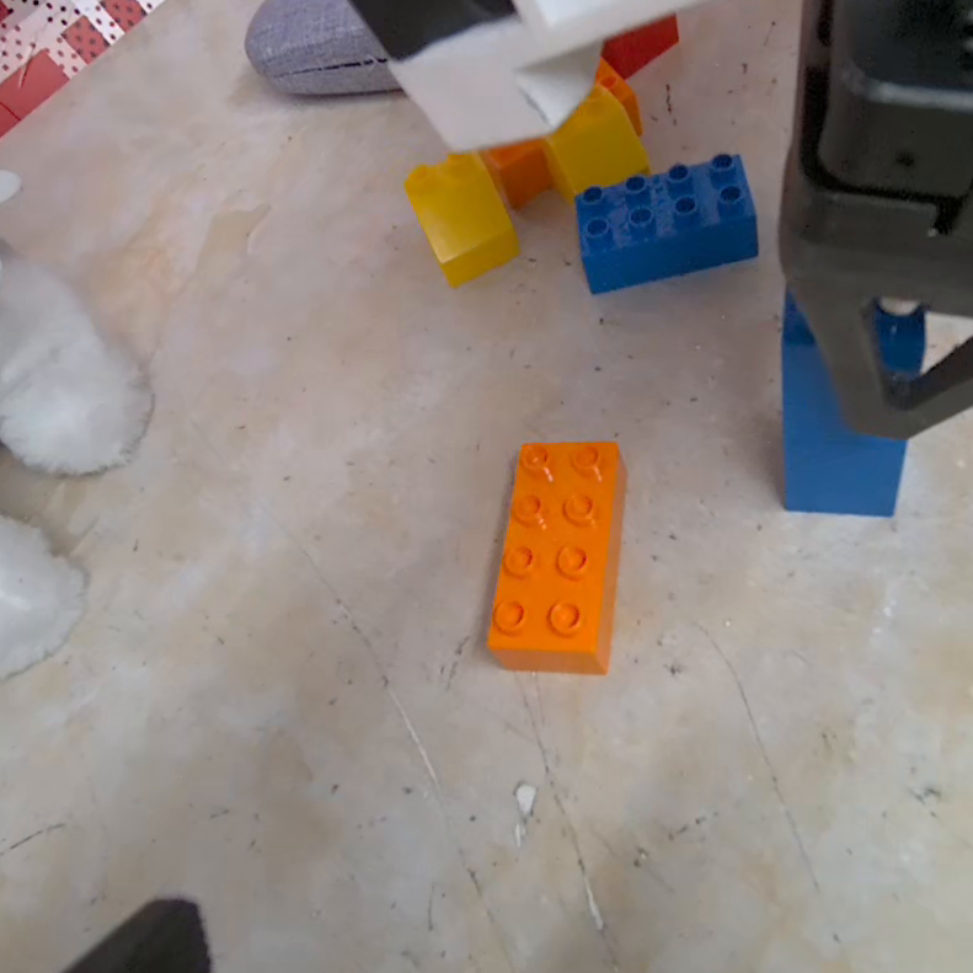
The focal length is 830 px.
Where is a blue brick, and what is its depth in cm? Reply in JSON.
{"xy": [667, 225], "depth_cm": 29.6}
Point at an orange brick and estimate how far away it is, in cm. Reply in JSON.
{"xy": [560, 563], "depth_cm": 23.9}
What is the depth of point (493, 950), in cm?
21.3
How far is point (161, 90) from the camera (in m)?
0.445
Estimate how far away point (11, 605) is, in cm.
26.8
